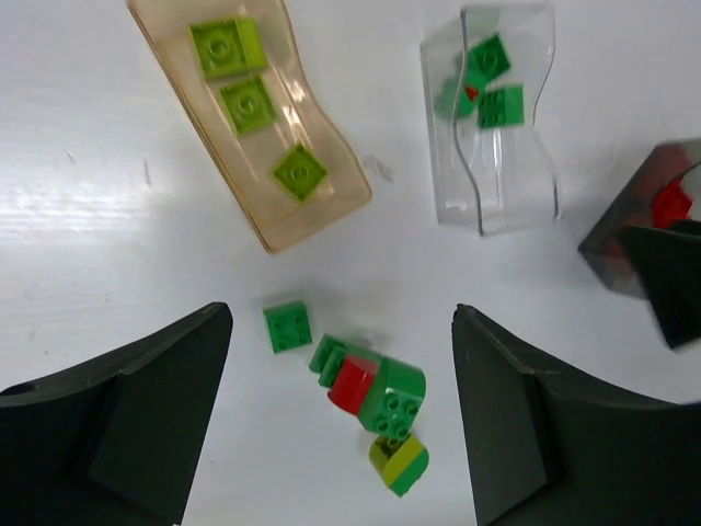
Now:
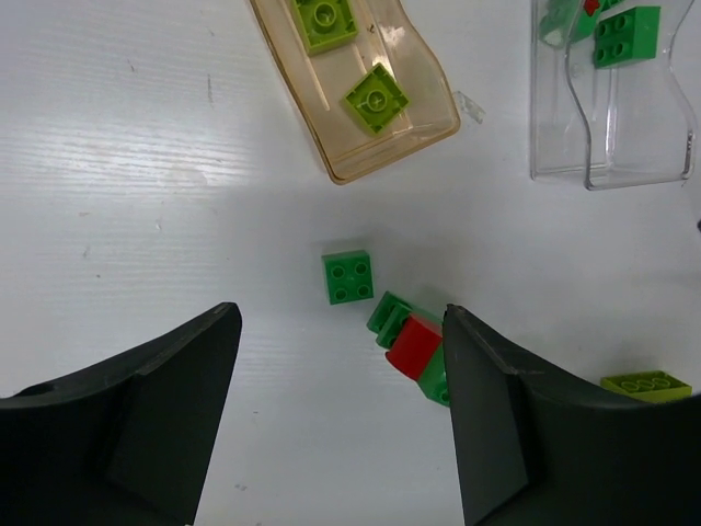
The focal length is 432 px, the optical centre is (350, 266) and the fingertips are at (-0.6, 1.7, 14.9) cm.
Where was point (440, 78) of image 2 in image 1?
[351, 155]
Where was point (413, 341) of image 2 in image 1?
[350, 379]
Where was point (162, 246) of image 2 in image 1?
[109, 316]
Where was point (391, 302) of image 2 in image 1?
[329, 345]
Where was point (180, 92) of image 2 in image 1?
[118, 176]
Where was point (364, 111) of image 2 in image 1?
[289, 183]
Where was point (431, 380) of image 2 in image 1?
[368, 413]
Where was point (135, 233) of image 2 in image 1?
[81, 308]
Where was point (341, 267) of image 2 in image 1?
[281, 320]
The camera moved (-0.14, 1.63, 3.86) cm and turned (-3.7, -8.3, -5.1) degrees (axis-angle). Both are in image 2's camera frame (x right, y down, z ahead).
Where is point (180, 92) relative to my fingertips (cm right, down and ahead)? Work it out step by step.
Match in image 1: (118, 176)
Lens distortion: small
Without the rotation = (118, 176) rotated by (3.7, 8.3, 5.1) degrees = (200, 136)
Shift in y = 136 - 92 = 44 px
Pixels from centre = 136 - 266 = -130 px
Depth = (focal length · move down - pixels from centre · move ahead) / shift = (432 · 1.63 - (-130) · 3.86) / 44 = (704.16 - (-501.8)) / 44 = 1205.96 / 44 = 27.4 cm
Right of the camera ≈ -11.0 cm
Down from the camera ≈ -11.2 cm
From the fingertips = (right, down, depth) - fingertips = (-11.0, -11.2, 27.4) - (-0.6, 1.7, 14.9) = (-10.4, -12.9, 12.5) cm
Is that point where the fingertips would close? no
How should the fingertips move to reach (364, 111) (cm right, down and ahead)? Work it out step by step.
Match in image 1: (289, 183)
Lens distortion: small
Without the rotation = (289, 183) rotated by (3.7, 8.3, 5.1) degrees = (360, 152)
Shift in y = 152 - 111 = 41 px
Pixels from centre = 152 - 266 = -114 px
Depth = (focal length · move down - pixels from centre · move ahead) / shift = (432 · 1.63 - (-114) · 3.86) / 41 = (704.16 - (-440.04)) / 41 = 1144.2 / 41 = 27.9 cm
Right of the camera = (x - centre x) · depth / focal length = (364 - 350) · 27.9 / 432 = 0.9 cm
Down from the camera = (y - centre y) · depth / focal length = (111 - 266) · 27.9 / 432 = -10.0 cm
From the fingertips = (right, down, depth) - fingertips = (0.9, -10.0, 27.9) - (-0.6, 1.7, 14.9) = (1.5, -11.7, 13.0) cm
Is that point where the fingertips would close? no
